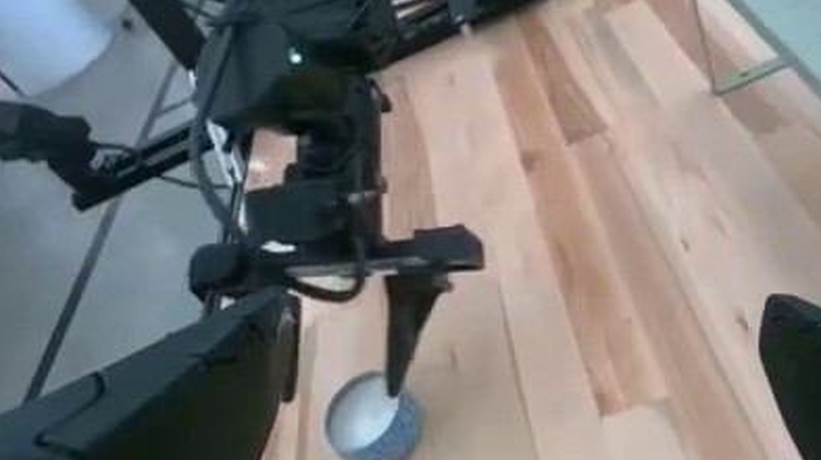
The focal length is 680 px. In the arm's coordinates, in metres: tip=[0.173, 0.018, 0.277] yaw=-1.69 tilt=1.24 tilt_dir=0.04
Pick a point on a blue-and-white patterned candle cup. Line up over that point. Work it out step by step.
Blue-and-white patterned candle cup: at (374, 421)
Spot straight below the gripper: below the image
Gap right in the image ≈ -0.190 m
Gap up in the image ≈ 0.166 m
Image right, in the arm's axes = (cos(yaw), sin(yaw)) = (cos(-1.69), sin(-1.69)) = (-0.119, -0.993)
Image up, in the arm's axes = (-sin(yaw), cos(yaw)) = (0.993, -0.119)
Move = gap right · image right + gap up · image up = -0.190 · (-0.119, -0.993) + 0.166 · (0.993, -0.119) = (0.187, 0.169) m
Goal = tip + move = (0.173, 0.018) + (0.187, 0.169) = (0.360, 0.187) m
Length of the move = √(0.187² + 0.169²) = 0.252 m
Lined up already (within 0.02 m)? 0.252 ≥ 0.02, so no
